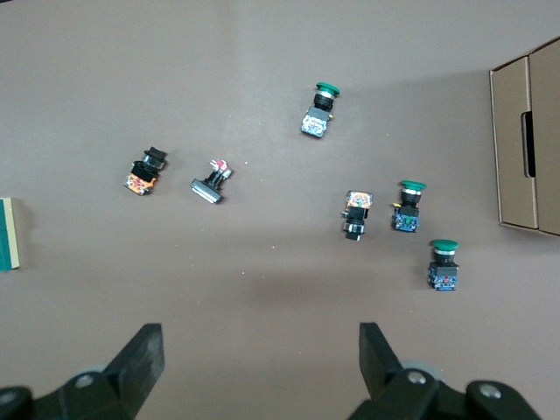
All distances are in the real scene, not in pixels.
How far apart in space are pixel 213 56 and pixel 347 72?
212 mm

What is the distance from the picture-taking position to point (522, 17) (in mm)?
512

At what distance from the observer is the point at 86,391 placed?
10.0cm

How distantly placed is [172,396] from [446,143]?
633 mm

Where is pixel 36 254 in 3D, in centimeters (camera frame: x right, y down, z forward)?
(-42.2, 7.4, 57.5)

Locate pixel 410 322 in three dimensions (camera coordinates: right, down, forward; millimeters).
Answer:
(216, 187, 567)

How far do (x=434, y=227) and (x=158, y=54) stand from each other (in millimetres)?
523

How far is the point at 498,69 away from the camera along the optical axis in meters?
0.501

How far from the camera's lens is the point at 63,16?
0.534 metres

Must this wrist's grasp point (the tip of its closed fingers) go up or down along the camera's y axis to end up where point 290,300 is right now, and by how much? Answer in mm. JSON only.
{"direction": "down", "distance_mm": 90}

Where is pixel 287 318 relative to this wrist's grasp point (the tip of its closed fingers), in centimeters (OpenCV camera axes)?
(2.0, 12.2, 40.9)

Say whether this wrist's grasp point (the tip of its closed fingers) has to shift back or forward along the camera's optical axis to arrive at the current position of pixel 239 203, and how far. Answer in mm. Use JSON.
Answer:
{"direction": "forward", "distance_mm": 391}

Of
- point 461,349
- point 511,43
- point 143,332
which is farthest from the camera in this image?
point 461,349

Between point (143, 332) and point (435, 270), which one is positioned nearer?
point (143, 332)

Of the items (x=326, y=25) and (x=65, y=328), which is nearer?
(x=326, y=25)

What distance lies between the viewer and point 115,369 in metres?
0.114

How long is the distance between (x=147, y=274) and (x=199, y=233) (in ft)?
0.379

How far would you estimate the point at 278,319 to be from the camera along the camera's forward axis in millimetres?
574

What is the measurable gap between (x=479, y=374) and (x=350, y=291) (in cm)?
26.6

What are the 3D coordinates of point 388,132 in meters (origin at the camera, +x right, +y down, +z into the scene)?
(0.168, -0.125, 0.536)

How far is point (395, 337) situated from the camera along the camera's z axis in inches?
22.46

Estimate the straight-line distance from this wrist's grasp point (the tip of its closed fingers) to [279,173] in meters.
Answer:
0.403

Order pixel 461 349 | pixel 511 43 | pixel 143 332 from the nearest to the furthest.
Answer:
pixel 143 332 → pixel 511 43 → pixel 461 349

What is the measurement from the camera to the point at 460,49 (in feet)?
1.705

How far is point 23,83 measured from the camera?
0.546 meters

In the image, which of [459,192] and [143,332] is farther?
[459,192]

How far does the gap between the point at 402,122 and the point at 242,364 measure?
484 mm
